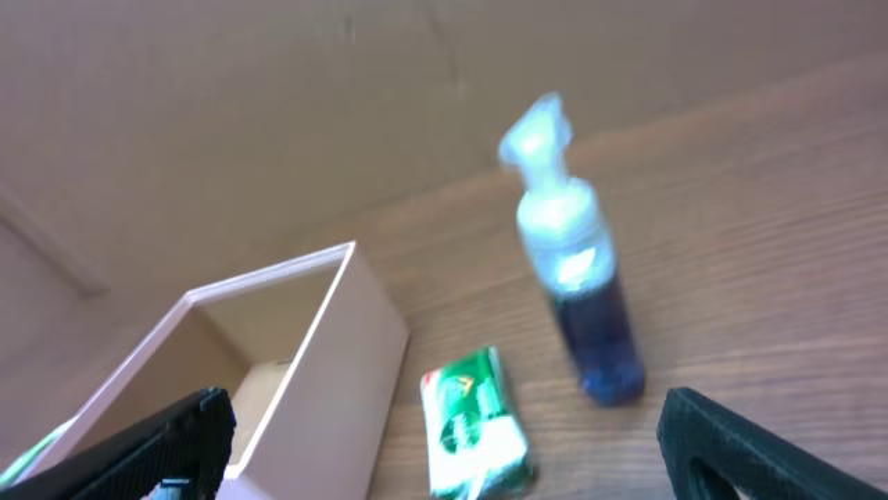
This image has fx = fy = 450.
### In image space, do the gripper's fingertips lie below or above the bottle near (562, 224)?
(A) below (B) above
A

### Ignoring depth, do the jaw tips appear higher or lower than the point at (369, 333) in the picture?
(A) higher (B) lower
B

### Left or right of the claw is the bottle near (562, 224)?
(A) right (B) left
A

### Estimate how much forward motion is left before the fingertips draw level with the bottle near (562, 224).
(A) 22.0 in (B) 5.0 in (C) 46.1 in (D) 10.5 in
B

